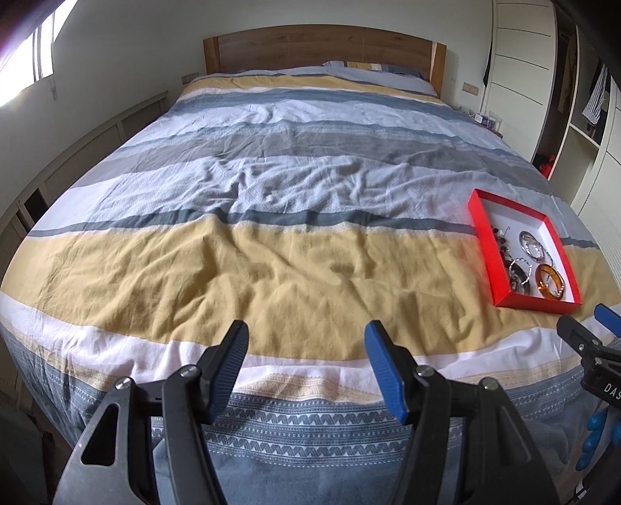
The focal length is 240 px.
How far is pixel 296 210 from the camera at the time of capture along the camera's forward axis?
32.2cm

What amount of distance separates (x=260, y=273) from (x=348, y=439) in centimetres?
18.0

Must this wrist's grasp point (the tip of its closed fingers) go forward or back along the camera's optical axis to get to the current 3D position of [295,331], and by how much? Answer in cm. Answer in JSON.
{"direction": "forward", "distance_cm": 7.3}

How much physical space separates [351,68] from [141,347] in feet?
5.705

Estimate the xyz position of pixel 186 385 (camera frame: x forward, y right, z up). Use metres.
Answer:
(0.063, -0.039, -0.040)

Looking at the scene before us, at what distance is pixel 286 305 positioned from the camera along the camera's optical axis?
21.9 cm

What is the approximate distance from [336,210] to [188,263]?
20.3 cm

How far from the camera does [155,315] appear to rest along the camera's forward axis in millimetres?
218

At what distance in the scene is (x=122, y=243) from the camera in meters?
0.285

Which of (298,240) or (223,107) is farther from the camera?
(223,107)

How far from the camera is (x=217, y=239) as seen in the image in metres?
0.270

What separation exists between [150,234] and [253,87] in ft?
4.027

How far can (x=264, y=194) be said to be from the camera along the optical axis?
347 mm

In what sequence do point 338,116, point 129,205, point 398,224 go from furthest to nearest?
point 338,116
point 129,205
point 398,224

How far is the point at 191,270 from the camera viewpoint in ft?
0.803

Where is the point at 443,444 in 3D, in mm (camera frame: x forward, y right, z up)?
(39, 35, -46)

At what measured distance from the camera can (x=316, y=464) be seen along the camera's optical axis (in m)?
0.112

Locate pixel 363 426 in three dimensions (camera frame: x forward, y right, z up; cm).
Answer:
(12.7, 3.7, -10.8)

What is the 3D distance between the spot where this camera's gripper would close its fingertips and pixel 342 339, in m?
0.080

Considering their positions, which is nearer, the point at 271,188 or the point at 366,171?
the point at 271,188

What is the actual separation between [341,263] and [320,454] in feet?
0.619

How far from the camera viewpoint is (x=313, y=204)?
0.328 m

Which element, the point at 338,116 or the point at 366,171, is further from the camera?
the point at 338,116

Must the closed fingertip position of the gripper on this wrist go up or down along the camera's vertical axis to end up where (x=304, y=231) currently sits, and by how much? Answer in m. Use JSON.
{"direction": "up", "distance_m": 0.072}

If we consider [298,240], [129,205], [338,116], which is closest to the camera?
[298,240]

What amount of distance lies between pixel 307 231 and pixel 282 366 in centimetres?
16.8

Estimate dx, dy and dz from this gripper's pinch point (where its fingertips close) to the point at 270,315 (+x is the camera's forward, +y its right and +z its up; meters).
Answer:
(0.084, -0.033, -0.014)
